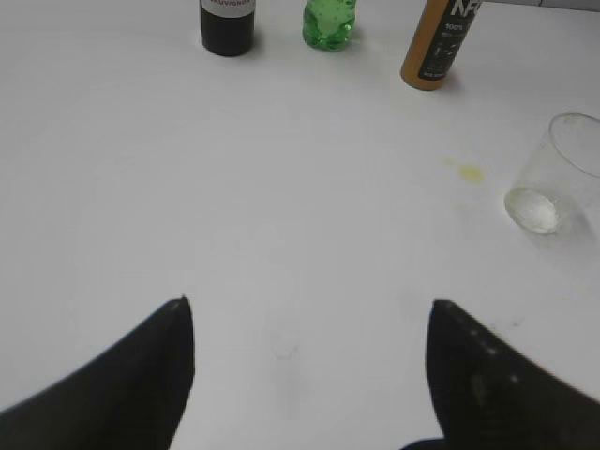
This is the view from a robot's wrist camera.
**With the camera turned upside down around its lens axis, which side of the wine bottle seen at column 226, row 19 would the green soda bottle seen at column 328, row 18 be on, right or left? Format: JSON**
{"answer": "left"}

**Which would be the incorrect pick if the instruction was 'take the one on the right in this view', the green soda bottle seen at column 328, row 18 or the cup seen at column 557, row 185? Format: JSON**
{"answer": "the green soda bottle"}

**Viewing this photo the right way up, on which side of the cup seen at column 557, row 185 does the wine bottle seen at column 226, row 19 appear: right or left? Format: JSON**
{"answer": "left"}

